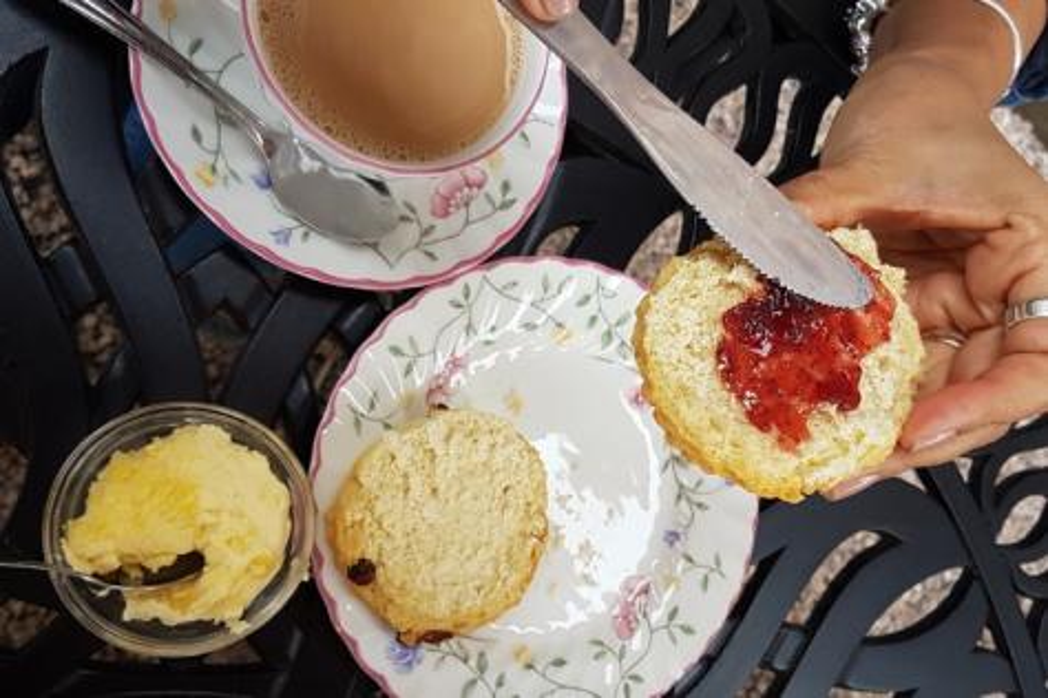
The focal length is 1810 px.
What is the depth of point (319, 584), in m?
0.525
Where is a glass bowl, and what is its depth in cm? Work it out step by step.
Pixel: (113, 604)
Opposite edges: (51, 577), (308, 480)
Size in pixels = √((308 − 51)² + (577 − 480)²) = 275 px
Actual size ≈ 7.7 cm
Distance from the camera = focal length × actual size ÷ size in pixels = 1810 × 7.7 ÷ 275 = 50.7 cm
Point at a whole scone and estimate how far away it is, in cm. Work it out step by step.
Pixel: (735, 414)
Opposite edges: (635, 332), (900, 425)
Size in pixels = √((900 − 635)² + (425 − 332)²) = 281 px
Actual size ≈ 7.5 cm
Distance from the camera = focal length × actual size ÷ size in pixels = 1810 × 7.5 ÷ 281 = 48.3 cm
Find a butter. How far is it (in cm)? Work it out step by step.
Pixel: (184, 522)
Opposite edges: (67, 526), (290, 524)
Size in pixels = √((290 − 67)² + (526 − 524)²) = 223 px
Actual size ≈ 6.2 cm
Distance from the camera = focal length × actual size ÷ size in pixels = 1810 × 6.2 ÷ 223 = 50.3 cm
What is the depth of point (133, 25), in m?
0.502
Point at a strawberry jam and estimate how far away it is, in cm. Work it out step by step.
Pixel: (799, 354)
Opposite edges: (732, 392), (894, 299)
Size in pixels = √((894 − 732)² + (392 − 299)²) = 187 px
Actual size ≈ 4.9 cm
Distance from the camera = focal length × actual size ÷ size in pixels = 1810 × 4.9 ÷ 187 = 47.4 cm
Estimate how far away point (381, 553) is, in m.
0.531
